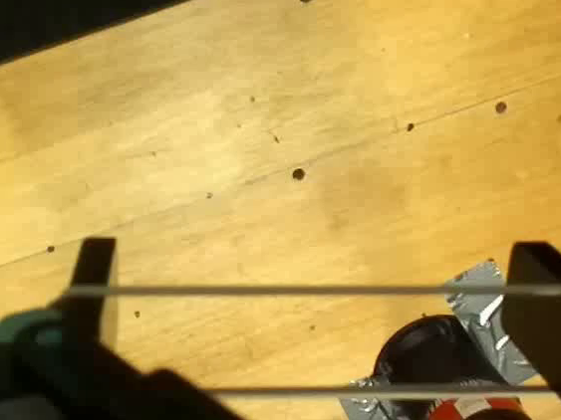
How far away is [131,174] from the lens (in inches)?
20.91

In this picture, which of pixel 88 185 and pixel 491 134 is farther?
pixel 491 134

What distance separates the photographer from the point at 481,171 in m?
0.586

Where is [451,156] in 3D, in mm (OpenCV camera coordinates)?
(128, -41, 576)

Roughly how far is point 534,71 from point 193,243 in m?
0.282

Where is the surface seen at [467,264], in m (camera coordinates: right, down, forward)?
(0.147, 0.042, 0.617)

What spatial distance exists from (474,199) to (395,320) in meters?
0.118

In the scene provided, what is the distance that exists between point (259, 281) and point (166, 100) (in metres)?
0.165

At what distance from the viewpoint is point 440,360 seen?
61.2cm

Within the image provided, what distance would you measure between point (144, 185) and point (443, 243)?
242mm

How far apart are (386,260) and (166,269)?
17.4cm

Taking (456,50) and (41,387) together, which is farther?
(456,50)

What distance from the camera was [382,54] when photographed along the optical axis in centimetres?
53.3

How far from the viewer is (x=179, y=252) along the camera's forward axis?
56.3 cm

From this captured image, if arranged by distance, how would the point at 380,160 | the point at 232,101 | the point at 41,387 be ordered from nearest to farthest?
the point at 41,387 < the point at 232,101 < the point at 380,160

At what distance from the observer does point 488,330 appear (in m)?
0.621

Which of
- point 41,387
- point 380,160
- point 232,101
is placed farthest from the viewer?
point 380,160

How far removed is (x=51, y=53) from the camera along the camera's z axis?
48.6cm

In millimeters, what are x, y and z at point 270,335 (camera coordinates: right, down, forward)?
(-9, 102, 608)

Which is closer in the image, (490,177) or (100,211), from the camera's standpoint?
(100,211)

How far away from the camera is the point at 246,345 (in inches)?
23.91

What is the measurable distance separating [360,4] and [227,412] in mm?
461

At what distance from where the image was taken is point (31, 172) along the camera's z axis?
1.691 ft
